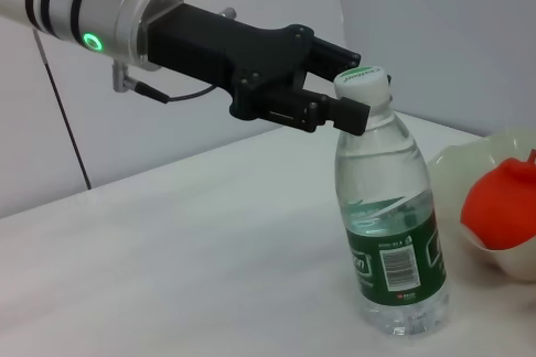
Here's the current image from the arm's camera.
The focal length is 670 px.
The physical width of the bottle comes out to 5.8 centimeters.
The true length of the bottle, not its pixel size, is 17.7 centimeters.
